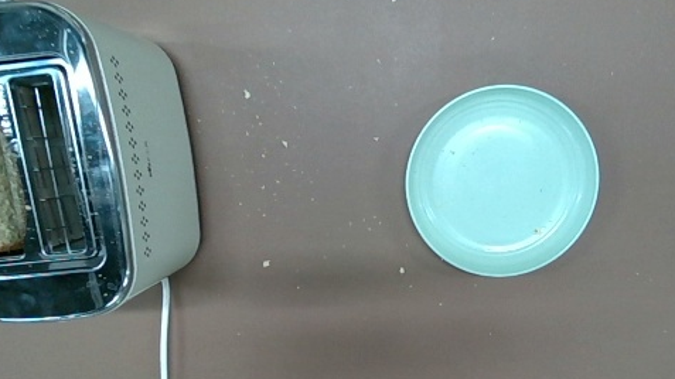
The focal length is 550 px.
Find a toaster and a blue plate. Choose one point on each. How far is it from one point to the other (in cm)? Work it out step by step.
Toaster: pixel (79, 94), depth ≈ 41.1 cm
Blue plate: pixel (501, 171), depth ≈ 57.9 cm
Offset across the image ≈ 36.0 cm
Depth offset = 57.9 − 41.1 = 16.8 cm
Total distance = √(offset across the image² + depth offset²) = √(36.0² + 16.8²) = 39.7 cm
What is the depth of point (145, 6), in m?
0.571
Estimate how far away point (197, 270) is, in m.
0.620
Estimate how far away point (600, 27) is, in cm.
55.6
